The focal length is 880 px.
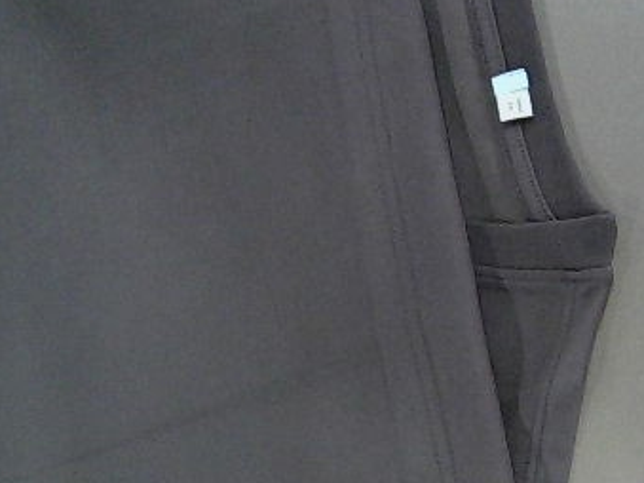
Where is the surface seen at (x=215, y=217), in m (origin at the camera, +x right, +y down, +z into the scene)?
(-0.045, -0.010, 0.387)

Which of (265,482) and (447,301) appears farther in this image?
(265,482)

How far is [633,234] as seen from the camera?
0.29m

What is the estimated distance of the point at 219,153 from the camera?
0.39 m

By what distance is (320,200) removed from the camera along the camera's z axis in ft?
1.18

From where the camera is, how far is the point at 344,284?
1.146ft

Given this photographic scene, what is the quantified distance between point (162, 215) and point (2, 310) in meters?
0.11

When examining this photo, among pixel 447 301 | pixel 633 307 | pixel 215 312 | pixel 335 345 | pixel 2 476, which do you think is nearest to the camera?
pixel 633 307

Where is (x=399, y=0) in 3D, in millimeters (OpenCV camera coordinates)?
(31, -94, 347)

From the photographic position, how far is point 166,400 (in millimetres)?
390

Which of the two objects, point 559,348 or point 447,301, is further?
point 447,301

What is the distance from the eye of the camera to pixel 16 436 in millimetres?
436

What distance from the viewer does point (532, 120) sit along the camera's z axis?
0.32 metres

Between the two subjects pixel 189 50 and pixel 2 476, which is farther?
pixel 2 476

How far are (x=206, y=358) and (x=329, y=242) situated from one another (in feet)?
0.25

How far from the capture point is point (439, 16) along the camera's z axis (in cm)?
34.0

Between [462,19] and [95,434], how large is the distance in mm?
244

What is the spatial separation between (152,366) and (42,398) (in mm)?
68

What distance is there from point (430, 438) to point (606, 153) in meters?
0.12

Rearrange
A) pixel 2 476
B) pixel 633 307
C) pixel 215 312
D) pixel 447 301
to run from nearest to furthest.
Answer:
pixel 633 307
pixel 447 301
pixel 215 312
pixel 2 476

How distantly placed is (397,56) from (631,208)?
109 millimetres

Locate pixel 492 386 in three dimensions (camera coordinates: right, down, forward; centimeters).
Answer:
(6.1, 5.2, 30.9)

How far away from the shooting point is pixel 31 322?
0.44m
